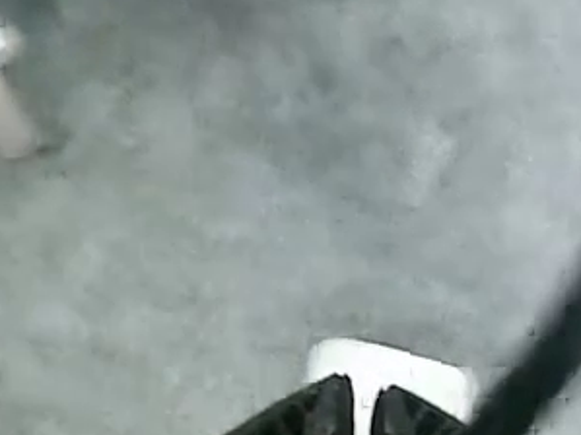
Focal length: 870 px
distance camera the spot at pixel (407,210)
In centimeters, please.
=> 19 cm.
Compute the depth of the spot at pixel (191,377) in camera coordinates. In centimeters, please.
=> Roughly 18 cm.
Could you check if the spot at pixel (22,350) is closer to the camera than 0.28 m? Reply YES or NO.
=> YES
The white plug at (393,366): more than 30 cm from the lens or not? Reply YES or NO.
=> NO
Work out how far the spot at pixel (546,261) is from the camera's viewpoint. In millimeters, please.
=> Its depth is about 202 mm.
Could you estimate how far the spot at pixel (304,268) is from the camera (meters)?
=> Roughly 0.18 m.
